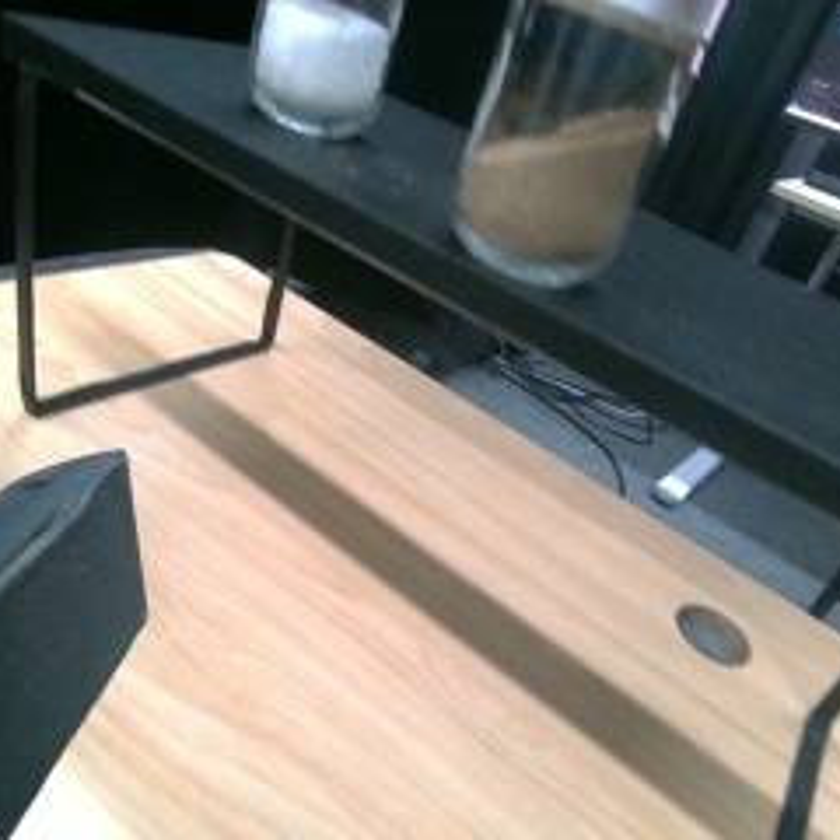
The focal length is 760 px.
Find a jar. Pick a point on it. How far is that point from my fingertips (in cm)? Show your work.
Where the fingertips would meet: pixel (489, 464), depth ≈ 11.2 cm
Jar: pixel (596, 57), depth ≈ 20.7 cm
Forward = object depth - fingertip depth = 20.7 - 11.2 = 9.5 cm
Right of the fingertips ≈ 3.7 cm
Down from the fingertips ≈ -10.5 cm
Total distance = sqrt(forward^2 + right^2 + down^2) = sqrt(9.5^2 + 3.7^2 + (-10.5)^2) = 14.6 cm
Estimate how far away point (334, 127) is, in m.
0.321
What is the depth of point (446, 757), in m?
0.294
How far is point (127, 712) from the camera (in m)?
0.273
